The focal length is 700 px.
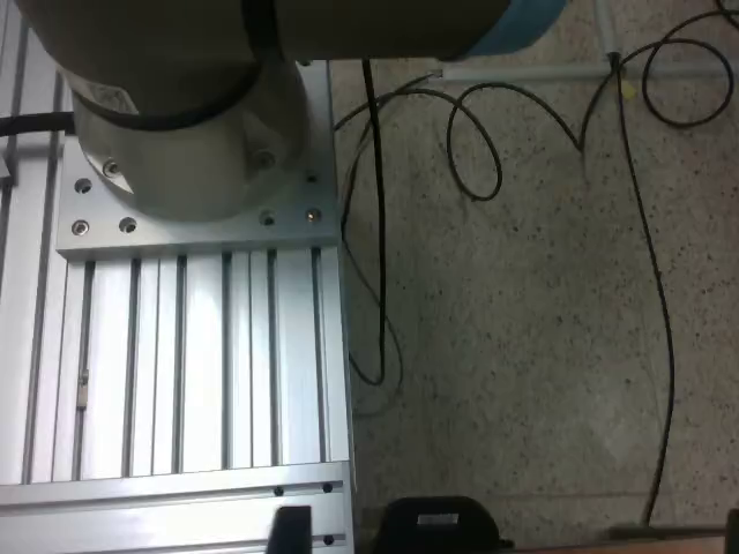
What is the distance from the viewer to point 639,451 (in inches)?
48.60

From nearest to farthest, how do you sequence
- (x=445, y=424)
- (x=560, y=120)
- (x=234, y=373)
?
(x=234, y=373), (x=445, y=424), (x=560, y=120)

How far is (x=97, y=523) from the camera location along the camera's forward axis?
0.420 m

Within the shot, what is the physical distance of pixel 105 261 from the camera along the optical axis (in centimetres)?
47.0

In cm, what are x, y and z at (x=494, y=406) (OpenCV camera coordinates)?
(22.3, 22.6, 124.9)

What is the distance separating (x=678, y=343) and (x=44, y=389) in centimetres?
115.3

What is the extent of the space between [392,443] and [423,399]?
0.094 m

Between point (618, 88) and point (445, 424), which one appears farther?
point (618, 88)

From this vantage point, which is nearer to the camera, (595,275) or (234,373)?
(234,373)

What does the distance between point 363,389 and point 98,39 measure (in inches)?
39.22

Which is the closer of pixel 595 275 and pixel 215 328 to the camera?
pixel 215 328

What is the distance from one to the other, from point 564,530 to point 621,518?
0.101 meters

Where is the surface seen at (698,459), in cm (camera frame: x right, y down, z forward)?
(57.1, 31.3, 123.6)

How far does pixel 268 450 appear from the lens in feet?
1.434

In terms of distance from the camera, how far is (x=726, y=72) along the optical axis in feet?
4.951

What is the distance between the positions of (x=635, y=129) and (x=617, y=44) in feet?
0.688

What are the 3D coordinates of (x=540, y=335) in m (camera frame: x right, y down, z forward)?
(0.316, 0.103, 1.294)

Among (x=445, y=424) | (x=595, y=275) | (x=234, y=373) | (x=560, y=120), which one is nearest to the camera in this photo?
(x=234, y=373)

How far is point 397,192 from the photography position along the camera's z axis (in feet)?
4.549

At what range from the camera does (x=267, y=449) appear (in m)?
0.437

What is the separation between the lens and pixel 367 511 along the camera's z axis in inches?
46.77

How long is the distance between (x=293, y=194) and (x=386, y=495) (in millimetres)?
846

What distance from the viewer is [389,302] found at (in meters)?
1.309
